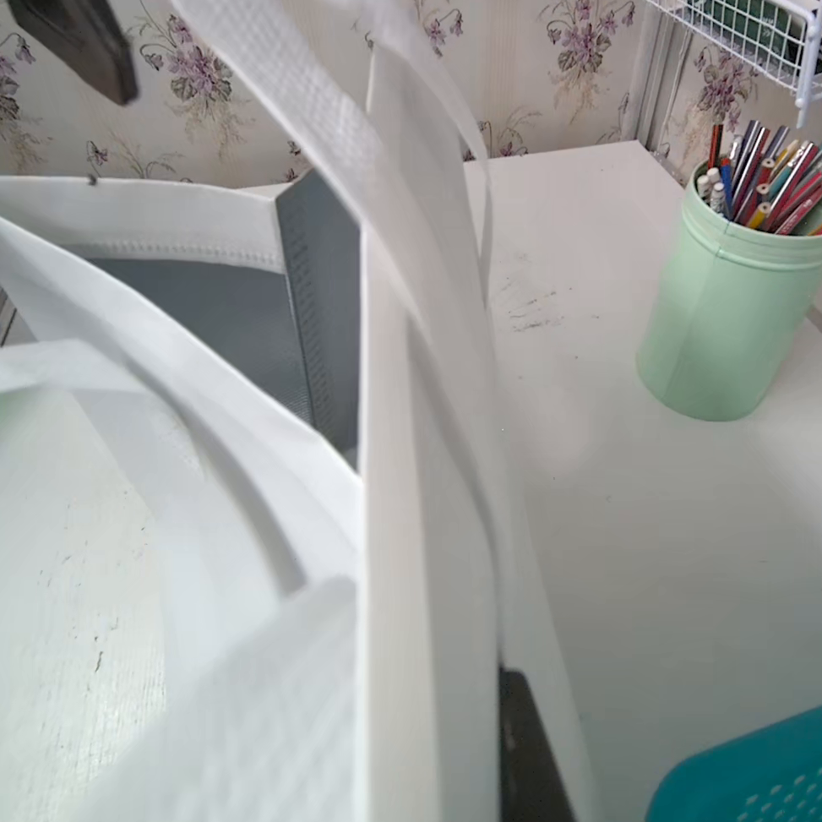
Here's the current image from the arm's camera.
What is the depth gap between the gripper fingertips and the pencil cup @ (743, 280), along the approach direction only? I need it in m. 0.286 meters
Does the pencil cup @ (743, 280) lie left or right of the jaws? right
